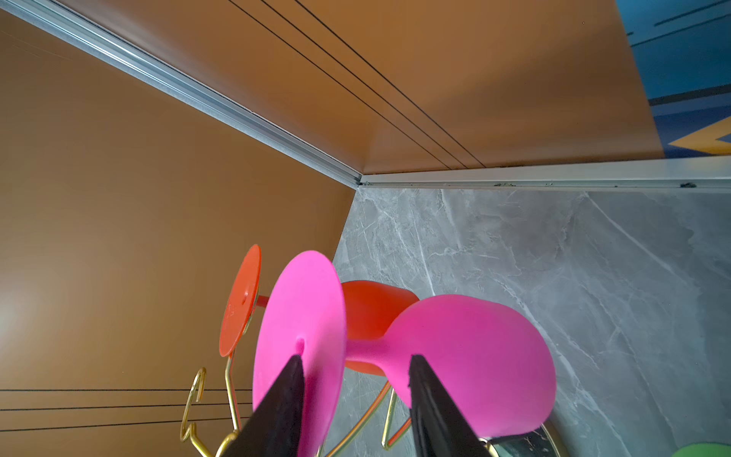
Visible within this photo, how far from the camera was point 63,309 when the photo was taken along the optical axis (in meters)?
0.499

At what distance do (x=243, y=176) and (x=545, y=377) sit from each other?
65.5 cm

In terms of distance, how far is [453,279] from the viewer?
399mm

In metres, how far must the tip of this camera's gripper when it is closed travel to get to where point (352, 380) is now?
0.484

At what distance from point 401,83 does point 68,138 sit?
0.614m

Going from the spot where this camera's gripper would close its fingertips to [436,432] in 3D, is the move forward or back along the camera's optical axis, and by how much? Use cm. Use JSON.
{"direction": "back", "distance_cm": 3.0}

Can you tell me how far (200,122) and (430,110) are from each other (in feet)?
1.689

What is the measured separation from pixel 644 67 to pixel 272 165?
25.56 inches

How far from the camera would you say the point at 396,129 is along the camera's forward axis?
0.434m

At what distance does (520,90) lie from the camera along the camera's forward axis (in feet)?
0.847

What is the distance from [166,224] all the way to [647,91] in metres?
0.761

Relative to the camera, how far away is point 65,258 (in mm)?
493

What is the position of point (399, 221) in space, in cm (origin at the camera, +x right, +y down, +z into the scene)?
(9.0, 0.1, 54.4)

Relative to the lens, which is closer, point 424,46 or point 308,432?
point 308,432

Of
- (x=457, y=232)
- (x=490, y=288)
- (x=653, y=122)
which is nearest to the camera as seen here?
(x=653, y=122)

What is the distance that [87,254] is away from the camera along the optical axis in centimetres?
50.8

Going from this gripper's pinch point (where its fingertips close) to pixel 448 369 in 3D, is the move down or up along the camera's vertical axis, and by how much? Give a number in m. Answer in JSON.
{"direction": "down", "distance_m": 0.019}

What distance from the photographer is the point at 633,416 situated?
0.221 meters

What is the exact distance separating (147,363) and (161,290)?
6.31 inches

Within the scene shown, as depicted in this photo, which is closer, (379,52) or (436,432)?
(436,432)

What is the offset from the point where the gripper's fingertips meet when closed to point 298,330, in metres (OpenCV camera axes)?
(-0.024, -0.007, 0.015)

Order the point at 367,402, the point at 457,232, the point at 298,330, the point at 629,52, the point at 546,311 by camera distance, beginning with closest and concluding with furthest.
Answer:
the point at 298,330 < the point at 629,52 < the point at 546,311 < the point at 457,232 < the point at 367,402

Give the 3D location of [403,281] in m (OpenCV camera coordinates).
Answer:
(0.088, 0.107, 0.482)

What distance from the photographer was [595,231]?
280 millimetres

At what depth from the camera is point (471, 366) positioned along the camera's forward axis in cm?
12.9

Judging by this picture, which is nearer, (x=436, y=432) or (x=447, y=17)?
(x=436, y=432)

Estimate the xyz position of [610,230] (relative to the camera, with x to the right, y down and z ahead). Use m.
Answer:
(0.268, 0.010, 0.270)
